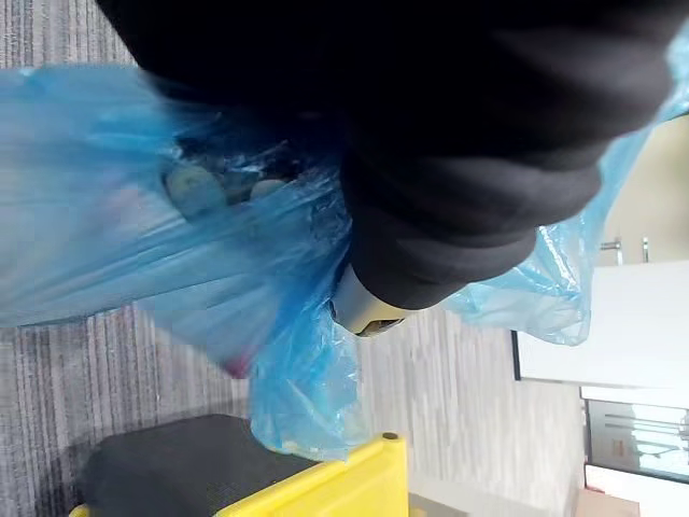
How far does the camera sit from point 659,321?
1.949 m

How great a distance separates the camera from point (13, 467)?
0.456 meters

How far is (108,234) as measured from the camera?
137 mm

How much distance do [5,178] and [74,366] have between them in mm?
509

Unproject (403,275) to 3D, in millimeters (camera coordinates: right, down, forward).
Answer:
(14, 1, 87)

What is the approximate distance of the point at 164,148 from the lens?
0.126 meters

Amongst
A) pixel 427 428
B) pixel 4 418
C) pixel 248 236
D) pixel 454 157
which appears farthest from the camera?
pixel 427 428

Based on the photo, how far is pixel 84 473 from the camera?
51.4 centimetres

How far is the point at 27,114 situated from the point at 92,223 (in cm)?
5.5

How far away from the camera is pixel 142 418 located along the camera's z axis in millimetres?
581

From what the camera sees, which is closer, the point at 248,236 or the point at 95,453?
the point at 248,236

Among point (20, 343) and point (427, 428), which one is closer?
point (20, 343)

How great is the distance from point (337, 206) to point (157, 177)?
0.245 feet

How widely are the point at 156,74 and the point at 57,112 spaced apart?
0.208ft

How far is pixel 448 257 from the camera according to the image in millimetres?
77

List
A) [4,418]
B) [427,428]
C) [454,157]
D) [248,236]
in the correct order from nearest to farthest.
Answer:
1. [454,157]
2. [248,236]
3. [4,418]
4. [427,428]

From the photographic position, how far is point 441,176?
6.2 cm

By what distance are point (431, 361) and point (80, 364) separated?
108.2cm

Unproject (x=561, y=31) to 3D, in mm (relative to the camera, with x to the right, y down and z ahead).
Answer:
(28, -32, 43)

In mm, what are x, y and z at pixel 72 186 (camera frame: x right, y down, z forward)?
(-125, -37, 145)

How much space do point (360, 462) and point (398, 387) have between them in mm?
793

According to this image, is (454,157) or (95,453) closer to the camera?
(454,157)

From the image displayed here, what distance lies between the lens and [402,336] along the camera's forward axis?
1153 millimetres
